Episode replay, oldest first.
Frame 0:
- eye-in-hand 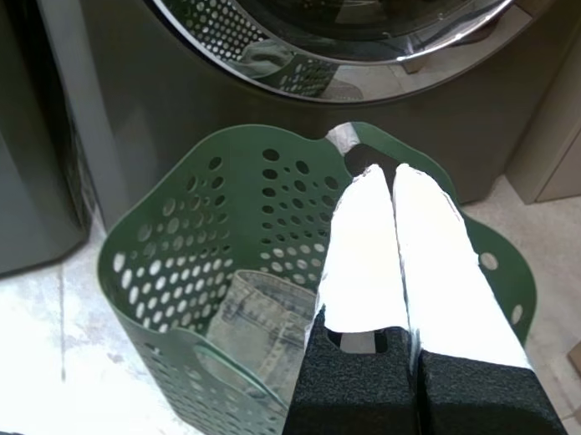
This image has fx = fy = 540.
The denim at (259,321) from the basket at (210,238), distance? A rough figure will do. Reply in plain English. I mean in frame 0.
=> Going straight from the denim at (259,321) to the basket at (210,238) covers 0.14 m.
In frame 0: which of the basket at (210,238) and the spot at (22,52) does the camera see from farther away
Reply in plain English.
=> Between the basket at (210,238) and the spot at (22,52), the greater distance from the camera belongs to the basket at (210,238).
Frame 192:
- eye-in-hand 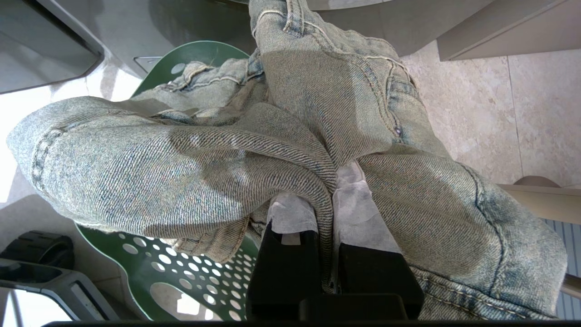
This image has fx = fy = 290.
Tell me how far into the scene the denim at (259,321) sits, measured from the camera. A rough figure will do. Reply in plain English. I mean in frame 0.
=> The camera sees the denim at (259,321) at a depth of 0.76 m.
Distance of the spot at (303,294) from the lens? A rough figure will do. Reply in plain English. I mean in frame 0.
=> Seen from the camera, the spot at (303,294) lies at a depth of 0.78 m.
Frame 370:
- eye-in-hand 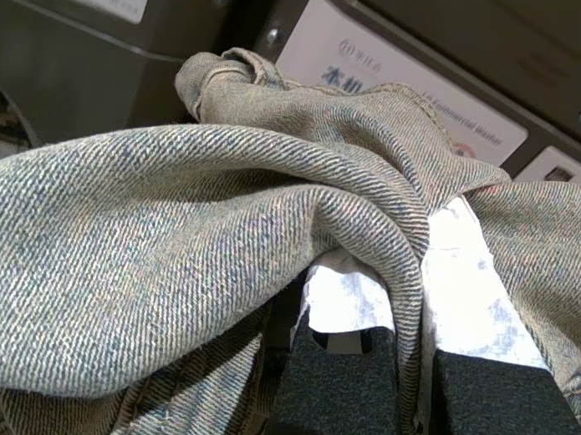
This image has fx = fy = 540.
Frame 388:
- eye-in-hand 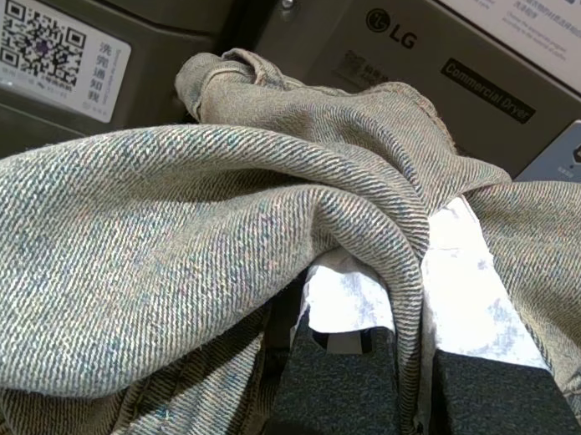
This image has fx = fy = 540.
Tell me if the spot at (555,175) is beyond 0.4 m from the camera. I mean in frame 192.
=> Yes
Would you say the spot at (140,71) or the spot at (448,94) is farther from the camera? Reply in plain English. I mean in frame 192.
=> Out of the spot at (140,71) and the spot at (448,94), the one further from the camera is the spot at (448,94).
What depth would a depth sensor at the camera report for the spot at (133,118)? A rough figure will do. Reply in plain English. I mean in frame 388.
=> The camera's distance to the spot at (133,118) comes out to 0.50 m.
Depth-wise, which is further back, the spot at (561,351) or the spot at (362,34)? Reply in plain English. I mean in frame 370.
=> Between the spot at (362,34) and the spot at (561,351), the one that lies farther from the camera is the spot at (362,34).
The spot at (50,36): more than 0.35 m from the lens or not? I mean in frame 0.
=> Yes
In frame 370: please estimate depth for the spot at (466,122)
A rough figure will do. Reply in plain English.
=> From where the picture was taken, the spot at (466,122) is about 0.41 m away.
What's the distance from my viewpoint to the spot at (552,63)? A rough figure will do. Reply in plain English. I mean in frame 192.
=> The spot at (552,63) is at a depth of 0.83 m.
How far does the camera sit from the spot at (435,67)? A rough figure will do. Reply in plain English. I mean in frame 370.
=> The spot at (435,67) lies at roughly 0.38 m from the camera.
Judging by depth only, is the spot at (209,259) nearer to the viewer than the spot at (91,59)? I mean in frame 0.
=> No
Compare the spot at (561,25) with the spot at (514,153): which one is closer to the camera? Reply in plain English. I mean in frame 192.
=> Between the spot at (561,25) and the spot at (514,153), the lens is nearest to the spot at (561,25).
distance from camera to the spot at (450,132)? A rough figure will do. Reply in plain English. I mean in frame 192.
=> The distance between the lens and the spot at (450,132) is 0.77 m.
